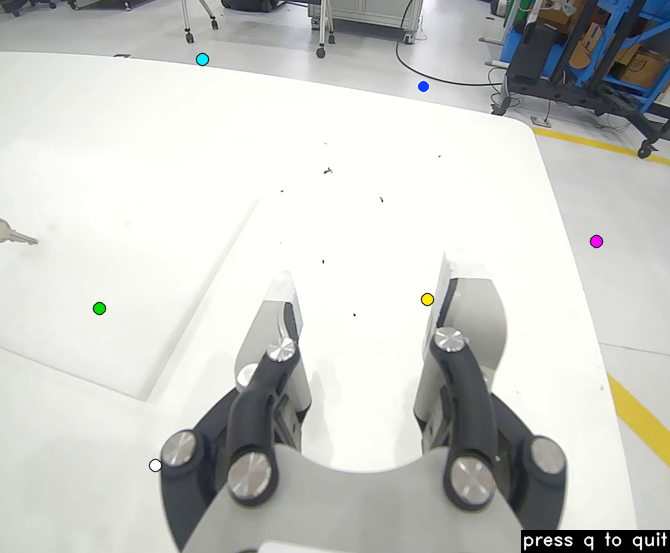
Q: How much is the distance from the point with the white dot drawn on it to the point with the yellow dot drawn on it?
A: 0.21 m
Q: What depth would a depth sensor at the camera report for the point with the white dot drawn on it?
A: 0.17 m
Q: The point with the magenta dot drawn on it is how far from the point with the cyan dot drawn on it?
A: 2.75 m
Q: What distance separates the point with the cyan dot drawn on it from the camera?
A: 2.20 m
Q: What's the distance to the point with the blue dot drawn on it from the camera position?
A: 2.08 m
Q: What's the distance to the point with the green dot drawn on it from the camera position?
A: 0.22 m
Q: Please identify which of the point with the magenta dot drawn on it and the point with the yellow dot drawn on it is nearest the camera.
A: The point with the yellow dot drawn on it
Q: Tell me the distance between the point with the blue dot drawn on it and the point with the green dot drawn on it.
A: 2.46 m
